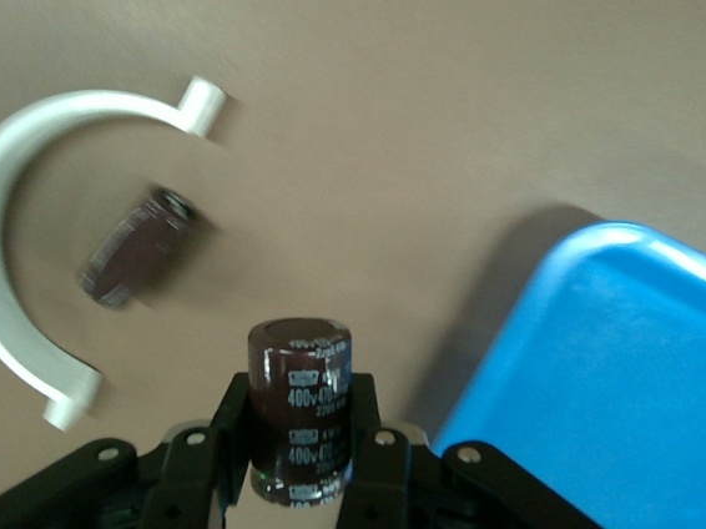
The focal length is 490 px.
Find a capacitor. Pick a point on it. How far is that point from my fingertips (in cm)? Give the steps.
Where the fingertips would meet: at (301, 417), depth ~ 16.4 cm
Capacitor: at (298, 398), depth ~ 12.8 cm
Ahead = object depth - fingertip depth = 12.8 - 16.4 = -3.6 cm
Right of the fingertips ~ 0.1 cm
Down from the fingertips ~ -1.9 cm
Distance = sqrt(ahead**2 + right**2 + down**2) = sqrt((-3.6)**2 + 0.1**2 + (-1.9)**2) = 4.1 cm
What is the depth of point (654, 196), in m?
0.251
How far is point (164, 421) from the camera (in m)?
0.282
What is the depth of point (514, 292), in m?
0.262
